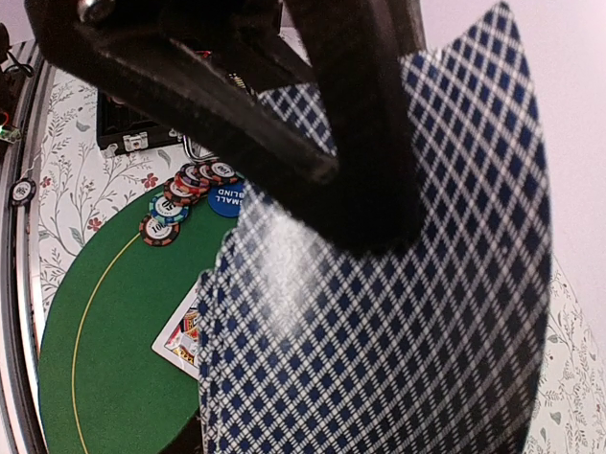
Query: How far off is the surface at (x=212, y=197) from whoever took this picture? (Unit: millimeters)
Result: 328 mm
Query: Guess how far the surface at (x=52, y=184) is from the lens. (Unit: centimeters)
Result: 28.6 cm
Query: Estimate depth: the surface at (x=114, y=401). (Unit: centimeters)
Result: 20.9 cm
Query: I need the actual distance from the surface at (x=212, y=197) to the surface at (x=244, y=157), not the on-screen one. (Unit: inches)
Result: 11.4 in
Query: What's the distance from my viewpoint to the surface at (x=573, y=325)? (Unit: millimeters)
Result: 392 mm
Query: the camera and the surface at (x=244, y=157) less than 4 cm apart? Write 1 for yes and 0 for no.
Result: 0
